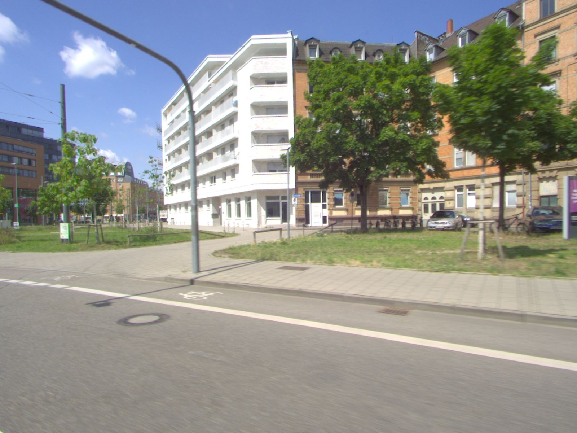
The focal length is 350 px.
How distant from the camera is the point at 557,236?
579 inches

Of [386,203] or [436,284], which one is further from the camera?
[386,203]

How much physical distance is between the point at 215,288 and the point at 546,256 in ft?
31.2

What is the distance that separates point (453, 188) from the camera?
3386 centimetres

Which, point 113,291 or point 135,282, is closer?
point 113,291

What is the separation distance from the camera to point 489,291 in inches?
262

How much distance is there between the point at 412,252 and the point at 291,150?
11876 millimetres

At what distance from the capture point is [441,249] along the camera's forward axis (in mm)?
12959

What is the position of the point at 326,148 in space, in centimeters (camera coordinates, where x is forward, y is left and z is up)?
(2033, -220, 372)

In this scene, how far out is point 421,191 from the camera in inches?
1464

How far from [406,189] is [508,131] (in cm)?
2938

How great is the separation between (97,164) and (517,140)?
19.8 meters

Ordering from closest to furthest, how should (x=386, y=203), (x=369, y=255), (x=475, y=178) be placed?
1. (x=369, y=255)
2. (x=475, y=178)
3. (x=386, y=203)

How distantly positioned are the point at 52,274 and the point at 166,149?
59.1 m

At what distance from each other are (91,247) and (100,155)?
4.75 metres

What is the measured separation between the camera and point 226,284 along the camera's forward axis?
8.39m

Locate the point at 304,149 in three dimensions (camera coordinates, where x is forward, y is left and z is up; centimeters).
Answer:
(2206, -104, 399)

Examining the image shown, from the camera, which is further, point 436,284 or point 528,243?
point 528,243

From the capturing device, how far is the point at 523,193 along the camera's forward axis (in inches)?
1122

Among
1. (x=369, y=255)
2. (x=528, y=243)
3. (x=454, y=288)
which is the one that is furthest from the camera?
(x=528, y=243)

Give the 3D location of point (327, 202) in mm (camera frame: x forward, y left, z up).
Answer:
(36502, -4069, 1339)

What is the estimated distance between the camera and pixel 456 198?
111 ft

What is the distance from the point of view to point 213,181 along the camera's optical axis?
4814cm
